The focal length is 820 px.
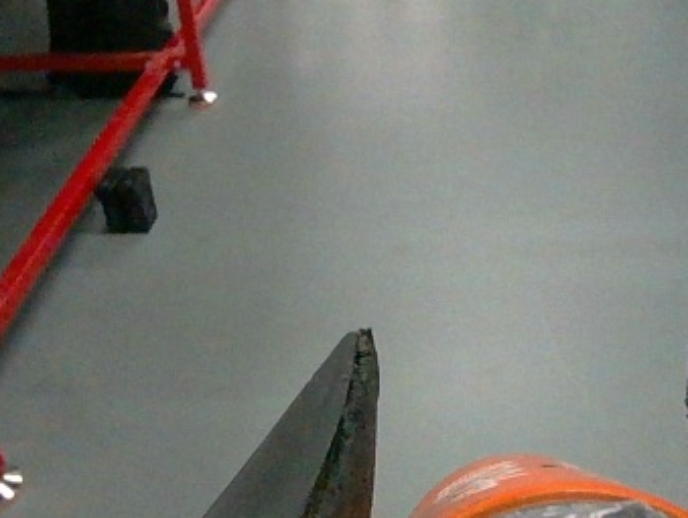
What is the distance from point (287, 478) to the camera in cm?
7.2

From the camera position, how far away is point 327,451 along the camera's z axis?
74mm

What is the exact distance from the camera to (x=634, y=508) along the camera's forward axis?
0.069 m

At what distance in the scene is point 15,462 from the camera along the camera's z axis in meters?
1.429

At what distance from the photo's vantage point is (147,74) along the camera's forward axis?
7.768 feet
